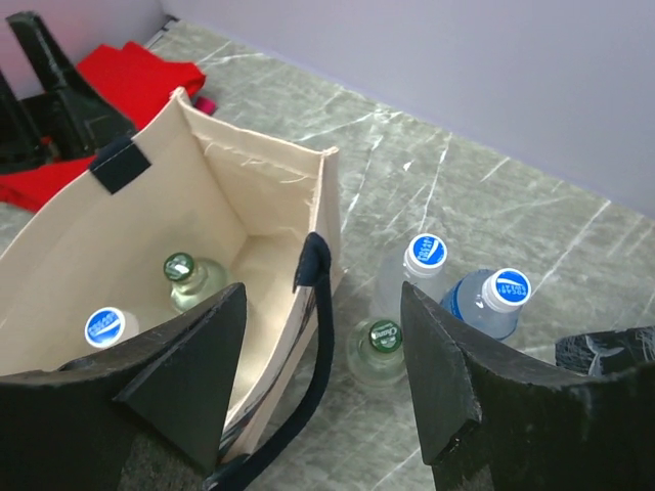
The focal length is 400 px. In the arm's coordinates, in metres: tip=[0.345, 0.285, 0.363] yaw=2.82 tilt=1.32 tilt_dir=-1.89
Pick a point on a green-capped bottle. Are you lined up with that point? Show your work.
Green-capped bottle: pixel (374, 350)
Going straight down, the gripper lands at: (341, 390)
Offset right in the picture ≈ 0.030 m
Offset up in the picture ≈ 0.015 m
Picture right, in the arm's axes = (cos(yaw), sin(yaw)) = (cos(2.82), sin(2.82)) = (-0.949, 0.316)
Picture up, in the arm's axes = (-sin(yaw), cos(yaw)) = (-0.316, -0.949)
Move = offset right × picture right + offset up × picture up = 0.030 × (-0.949, 0.316) + 0.015 × (-0.316, -0.949) = (-0.033, -0.005) m
New position = tip + move = (0.345, 0.285) + (-0.033, -0.005) = (0.312, 0.280) m
Length of the move = √((-0.033)² + (-0.005)²) = 0.033 m
Lined up (within 0.02 m)? 0.033 ≥ 0.02, so no
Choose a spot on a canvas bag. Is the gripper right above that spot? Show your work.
Canvas bag: pixel (201, 186)
Going straight down, the gripper lands at: (341, 390)
Offset right in the picture ≈ -0.131 m
Offset up in the picture ≈ 0.168 m
Picture right, in the arm's axes = (cos(yaw), sin(yaw)) = (cos(2.82), sin(2.82)) = (-0.949, 0.316)
Picture up, in the arm's axes = (-sin(yaw), cos(yaw)) = (-0.316, -0.949)
Move = offset right × picture right + offset up × picture up = -0.131 × (-0.949, 0.316) + 0.168 × (-0.316, -0.949) = (0.071, -0.201) m
New position = tip + move = (0.345, 0.285) + (0.071, -0.201) = (0.416, 0.084) m
Length of the move = √(0.071² + (-0.201)²) = 0.213 m
Lined up (within 0.02 m)? 0.213 ≥ 0.02, so no
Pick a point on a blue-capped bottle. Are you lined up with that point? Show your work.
Blue-capped bottle: pixel (487, 299)
Going straight down, the gripper lands at: (341, 390)
Offset right in the picture ≈ 0.118 m
Offset up in the picture ≈ 0.049 m
Picture right, in the arm's axes = (cos(yaw), sin(yaw)) = (cos(2.82), sin(2.82)) = (-0.949, 0.316)
Picture up, in the arm's axes = (-sin(yaw), cos(yaw)) = (-0.316, -0.949)
Move = offset right × picture right + offset up × picture up = 0.118 × (-0.949, 0.316) + 0.049 × (-0.316, -0.949) = (-0.127, -0.009) m
New position = tip + move = (0.345, 0.285) + (-0.127, -0.009) = (0.218, 0.276) m
Length of the move = √((-0.127)² + (-0.009)²) = 0.127 m
Lined up (within 0.02 m)? 0.127 ≥ 0.02, so no
